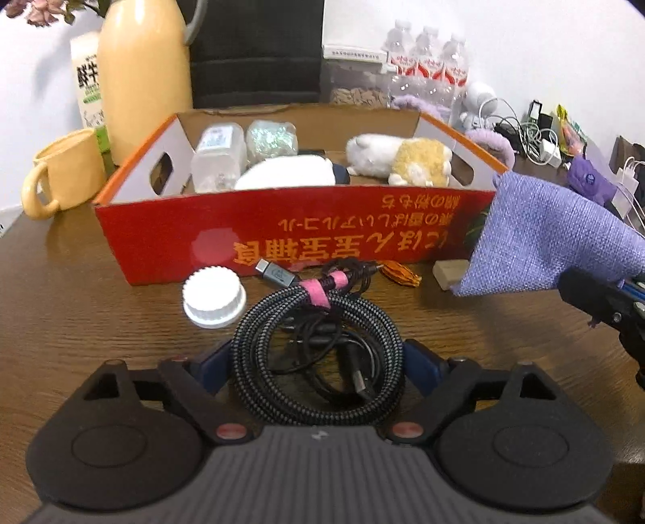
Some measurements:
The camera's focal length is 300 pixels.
The spot at pixel [300, 21] has a depth from the camera of 36 cm.
In camera coordinates, the spot at pixel [172, 136] has a depth of 28 cm.
Seen from the camera, the spot at pixel [565, 377] lies at a depth of 15 cm.
From the spot at pixel [172, 136] to the spot at pixel [352, 247] it is 24 cm.
distance from the spot at pixel [444, 65] to the spot at pixel [437, 393] is roughly 65 cm
The estimated depth of the spot at pixel [284, 139] from the camera is 29 cm.
From the lens, the spot at pixel [352, 247] is about 20 cm away.
